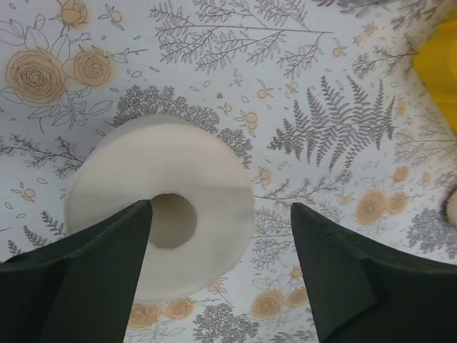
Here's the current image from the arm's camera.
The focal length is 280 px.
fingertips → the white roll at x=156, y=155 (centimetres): 4.4
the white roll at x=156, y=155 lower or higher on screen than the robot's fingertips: higher
